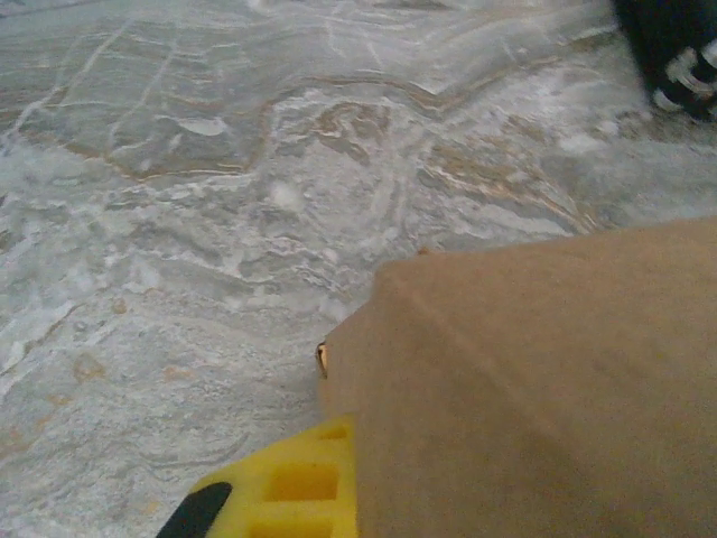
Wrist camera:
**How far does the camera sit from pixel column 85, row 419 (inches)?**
It's roughly 8.5 in from the lens.

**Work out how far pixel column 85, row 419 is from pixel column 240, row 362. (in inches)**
roughly 3.1 in

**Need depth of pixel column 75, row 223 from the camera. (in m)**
That's 0.245 m.

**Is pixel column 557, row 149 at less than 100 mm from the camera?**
No

